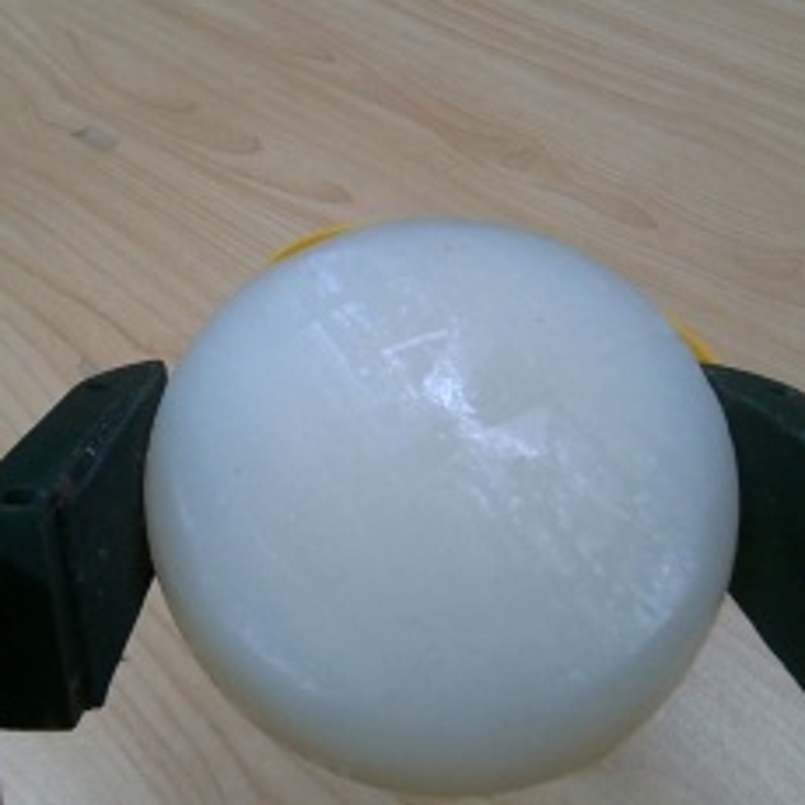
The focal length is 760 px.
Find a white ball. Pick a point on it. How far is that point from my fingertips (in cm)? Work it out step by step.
Where the fingertips would meet: at (423, 429), depth ~ 11.2 cm
White ball: at (442, 505), depth ~ 7.2 cm
Ahead = object depth - fingertip depth = 7.2 - 11.2 = -4.0 cm
Right of the fingertips ~ -0.1 cm
Down from the fingertips ~ 0.5 cm
Total distance = sqrt(ahead**2 + right**2 + down**2) = sqrt((-4.0)**2 + (-0.1)**2 + 0.5**2) = 4.0 cm
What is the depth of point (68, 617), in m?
0.070
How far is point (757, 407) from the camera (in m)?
0.086
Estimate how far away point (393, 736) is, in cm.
6.8
